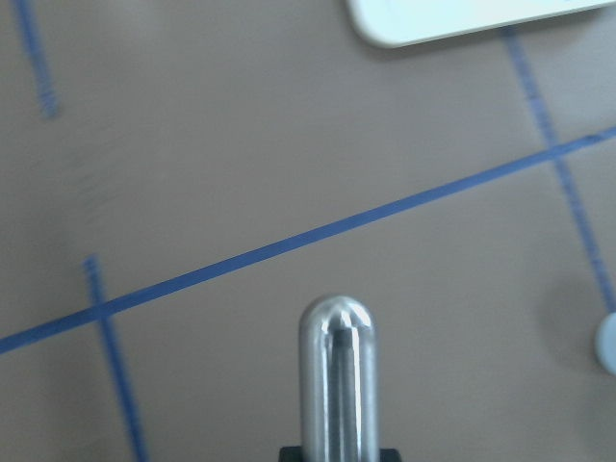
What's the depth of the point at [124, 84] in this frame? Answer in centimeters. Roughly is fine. About 34 cm
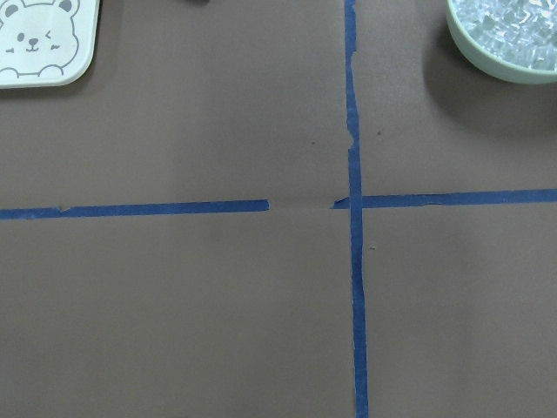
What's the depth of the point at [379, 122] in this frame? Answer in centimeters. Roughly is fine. About 34 cm
